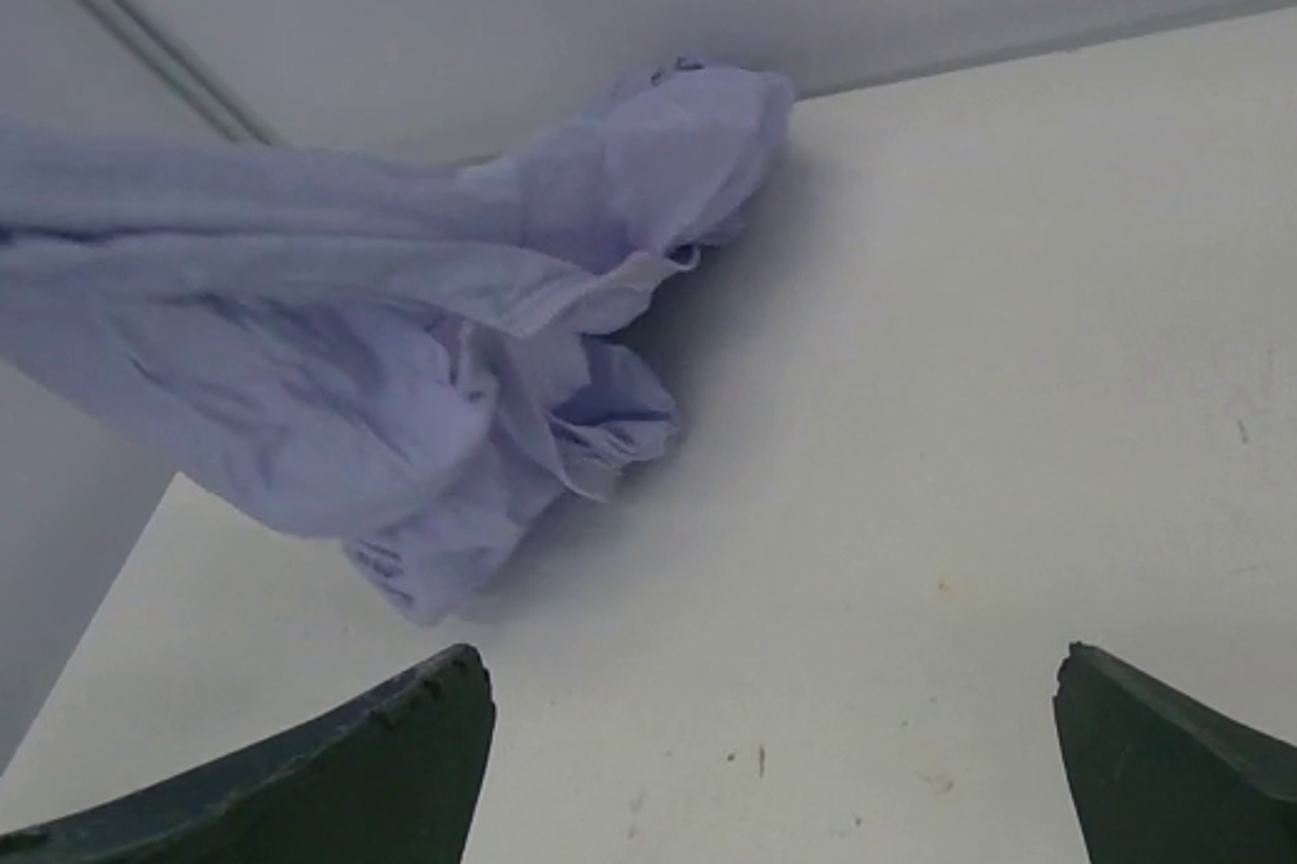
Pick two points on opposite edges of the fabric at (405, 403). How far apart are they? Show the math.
Actual size: about 22.6 cm
Endpoints: (386, 161), (424, 623)
Apparent size = sqrt((424 - 386)^2 + (623 - 161)^2) = 464 px
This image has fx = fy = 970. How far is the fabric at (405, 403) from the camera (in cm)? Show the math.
Depth = focal length * actual size / apparent size = 970 * 22.6 / 464 = 47.2 cm
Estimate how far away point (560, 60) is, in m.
0.74
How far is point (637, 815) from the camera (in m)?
0.46
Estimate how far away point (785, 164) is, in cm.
65.7
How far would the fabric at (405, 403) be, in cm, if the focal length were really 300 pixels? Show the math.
Depth = focal length * actual size / apparent size = 300 * 22.6 / 464 = 14.6 cm
